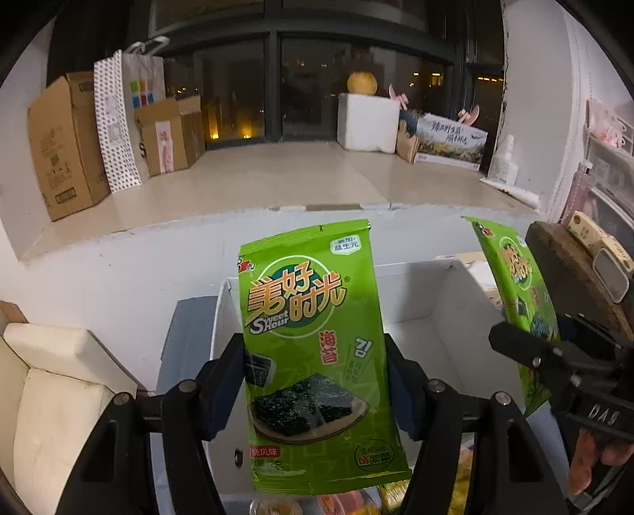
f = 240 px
The surface at <209, 98> from the surface at <275, 166>, distance, in cm? No need to be exact.
Answer: 46 cm.
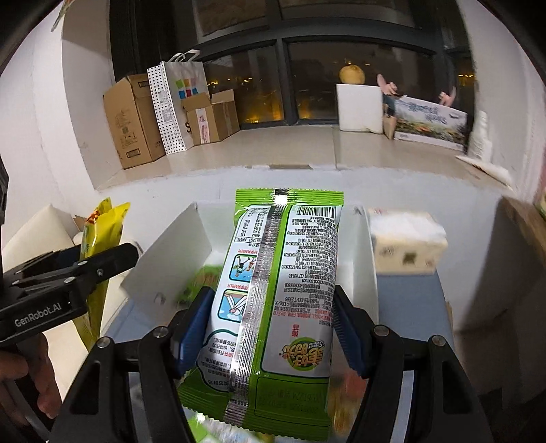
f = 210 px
The surface at <428, 300> from the surface at <311, 297>, distance, in cm? No need to be exact.
Answer: 30 cm.
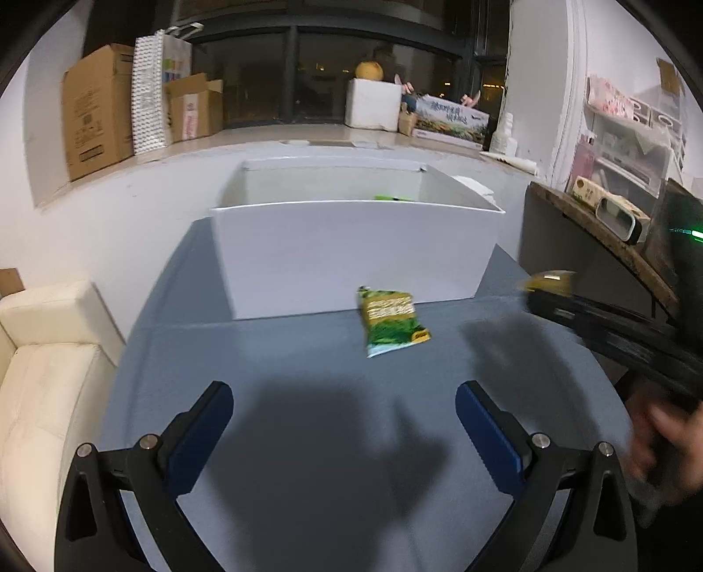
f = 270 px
The surface at <407, 253> from the surface at <342, 374>, distance, in cm? No need to be exact.
Answer: 13 cm.
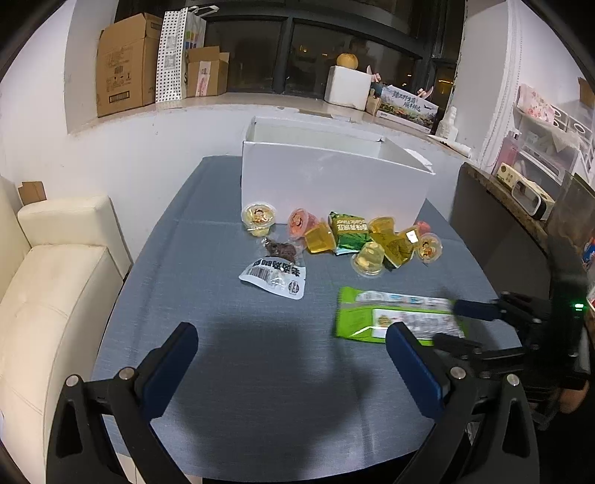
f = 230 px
The surface at <217, 309> from the surface at <375, 230>, distance, in cm? No need to be exact.
Answer: 25 cm.
